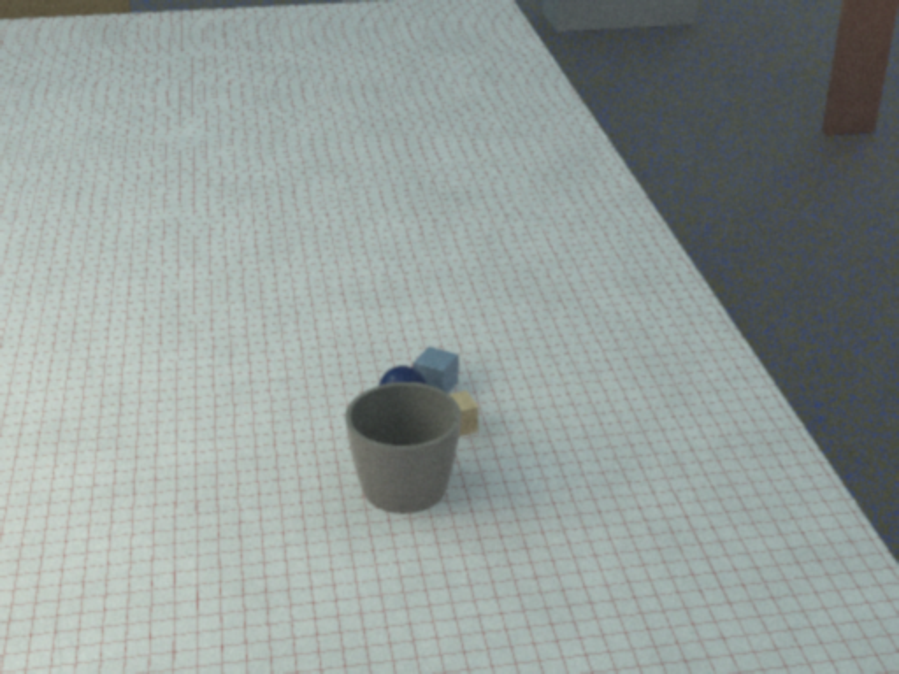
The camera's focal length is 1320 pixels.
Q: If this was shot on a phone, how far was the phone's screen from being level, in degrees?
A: 58
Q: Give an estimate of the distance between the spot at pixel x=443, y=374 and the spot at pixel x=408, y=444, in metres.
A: 0.090
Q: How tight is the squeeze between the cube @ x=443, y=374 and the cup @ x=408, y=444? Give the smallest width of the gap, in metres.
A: 0.082
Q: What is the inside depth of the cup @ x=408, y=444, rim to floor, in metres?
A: 0.062
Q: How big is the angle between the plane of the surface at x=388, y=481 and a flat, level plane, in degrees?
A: 80
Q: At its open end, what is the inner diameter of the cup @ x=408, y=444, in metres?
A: 0.077
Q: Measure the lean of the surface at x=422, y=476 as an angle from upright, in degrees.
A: 9
